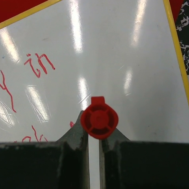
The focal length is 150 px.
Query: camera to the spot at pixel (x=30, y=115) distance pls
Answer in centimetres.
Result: 22.7 centimetres.
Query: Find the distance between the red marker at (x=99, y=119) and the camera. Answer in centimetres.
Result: 7.1 centimetres.
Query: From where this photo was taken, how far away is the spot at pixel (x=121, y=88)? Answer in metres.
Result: 0.202 metres.
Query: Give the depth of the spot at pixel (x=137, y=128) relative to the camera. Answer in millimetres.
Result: 208 millimetres.
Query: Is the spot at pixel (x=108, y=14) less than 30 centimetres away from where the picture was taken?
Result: Yes.
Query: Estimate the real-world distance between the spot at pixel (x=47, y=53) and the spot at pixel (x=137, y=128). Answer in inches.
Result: 6.2 inches.
